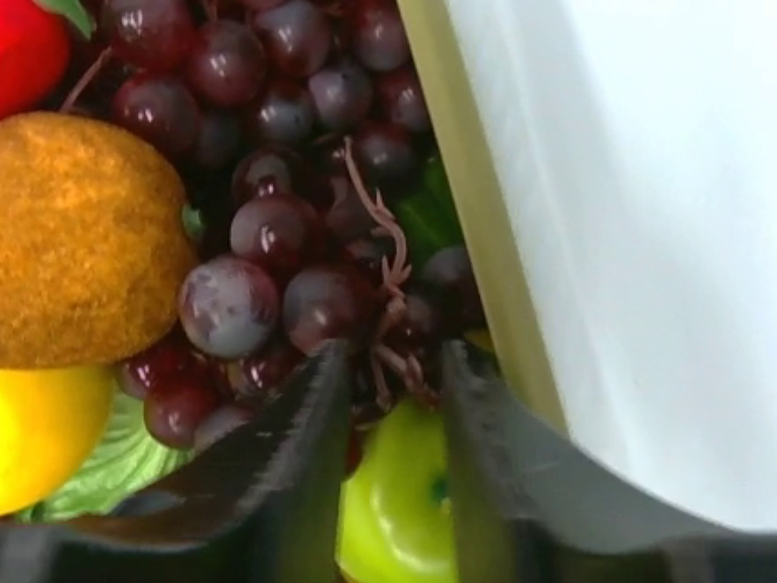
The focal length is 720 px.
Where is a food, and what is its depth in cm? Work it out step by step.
Position in the image: (39, 250)
Endpoints: (27, 113), (46, 366)
Apparent span = √((46 - 27)² + (366 - 113)²) = 254 px
True span ≈ 5.5 cm
Depth = focal length × true span / apparent span = 720 × 5.5 / 254 = 15.6 cm
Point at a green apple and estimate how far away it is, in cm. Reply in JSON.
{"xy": [393, 554], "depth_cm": 19.3}
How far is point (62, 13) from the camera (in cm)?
16.8
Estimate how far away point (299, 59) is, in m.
0.200
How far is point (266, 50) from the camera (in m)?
0.197
